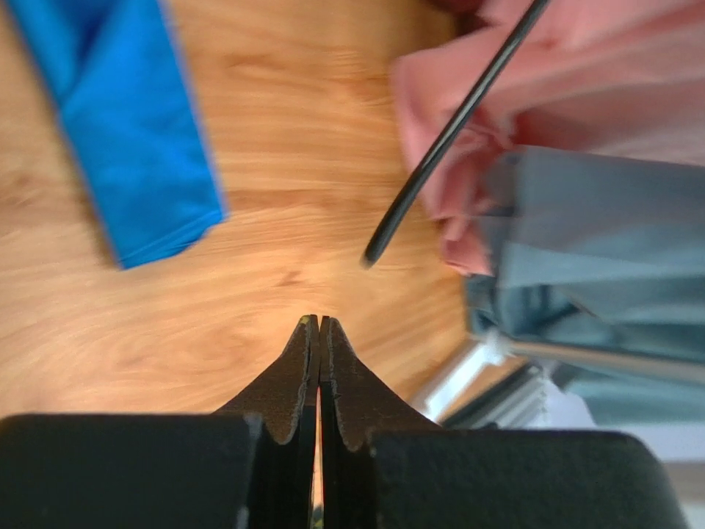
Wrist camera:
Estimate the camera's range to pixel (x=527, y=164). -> 44.4 centimetres
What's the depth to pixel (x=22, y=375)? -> 23.5 centimetres
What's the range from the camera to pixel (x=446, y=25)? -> 54.9 centimetres
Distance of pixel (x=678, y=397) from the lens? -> 62.5 centimetres
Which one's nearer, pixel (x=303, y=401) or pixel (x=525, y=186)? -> pixel (x=303, y=401)
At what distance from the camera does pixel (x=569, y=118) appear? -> 52.1 centimetres
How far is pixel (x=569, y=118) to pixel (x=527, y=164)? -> 12.3 centimetres
